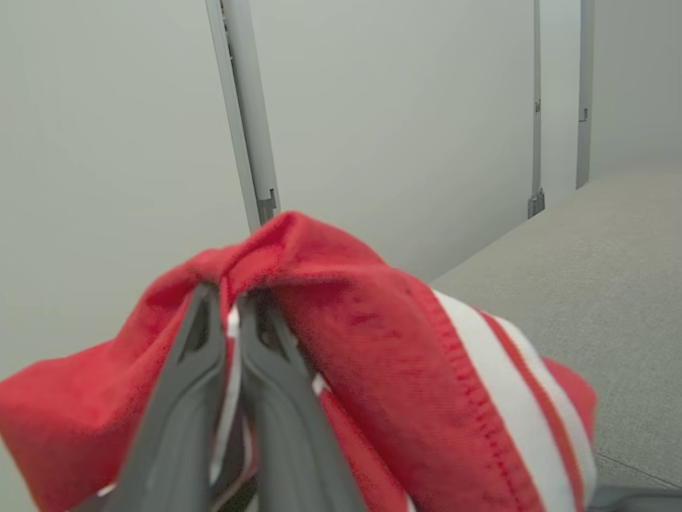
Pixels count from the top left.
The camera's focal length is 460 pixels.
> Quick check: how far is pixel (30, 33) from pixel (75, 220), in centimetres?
21.9 cm.
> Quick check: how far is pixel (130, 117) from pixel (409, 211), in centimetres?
68.4 cm.
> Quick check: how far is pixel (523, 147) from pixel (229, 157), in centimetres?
106.4 cm.
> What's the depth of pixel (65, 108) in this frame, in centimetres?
49.1 cm.
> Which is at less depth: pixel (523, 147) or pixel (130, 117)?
Pixel (130, 117).
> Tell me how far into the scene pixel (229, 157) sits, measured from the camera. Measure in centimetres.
69.0 cm.
